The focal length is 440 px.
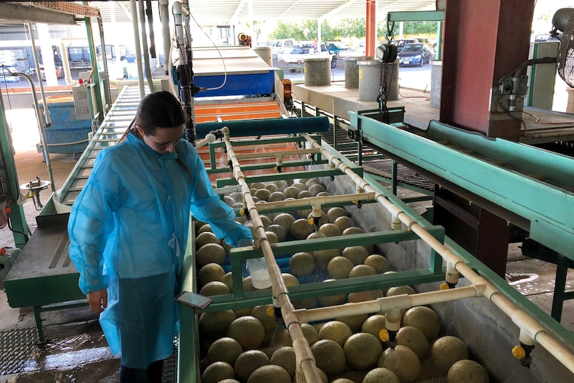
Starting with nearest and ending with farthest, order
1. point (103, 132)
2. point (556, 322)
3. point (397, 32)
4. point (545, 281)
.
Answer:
1. point (556, 322)
2. point (545, 281)
3. point (103, 132)
4. point (397, 32)

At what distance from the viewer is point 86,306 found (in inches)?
166

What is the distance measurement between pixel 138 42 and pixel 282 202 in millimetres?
1506

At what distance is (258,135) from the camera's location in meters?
4.57

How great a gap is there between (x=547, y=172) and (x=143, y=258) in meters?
2.32

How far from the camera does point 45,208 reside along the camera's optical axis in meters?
4.46

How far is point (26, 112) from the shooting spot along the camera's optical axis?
16047 millimetres

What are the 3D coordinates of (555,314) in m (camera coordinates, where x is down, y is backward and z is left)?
(0.90, -3.24, -1.96)

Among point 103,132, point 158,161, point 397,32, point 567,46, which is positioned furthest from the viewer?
point 397,32

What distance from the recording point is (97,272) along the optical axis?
6.84 feet

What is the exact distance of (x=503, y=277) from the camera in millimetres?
4223

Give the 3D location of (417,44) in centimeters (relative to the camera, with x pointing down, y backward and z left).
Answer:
(-813, -2461, -723)

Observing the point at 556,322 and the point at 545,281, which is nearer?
the point at 556,322

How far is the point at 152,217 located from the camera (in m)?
2.21

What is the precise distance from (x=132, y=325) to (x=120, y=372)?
33 centimetres

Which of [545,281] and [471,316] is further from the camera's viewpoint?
[545,281]

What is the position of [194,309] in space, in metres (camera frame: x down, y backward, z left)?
(0.57, -2.15, 0.45)

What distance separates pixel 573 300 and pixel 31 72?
745 inches

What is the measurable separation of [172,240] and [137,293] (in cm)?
31

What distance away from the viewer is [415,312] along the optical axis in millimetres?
2709

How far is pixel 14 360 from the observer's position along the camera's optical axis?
145 inches

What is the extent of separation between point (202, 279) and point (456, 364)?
5.90ft
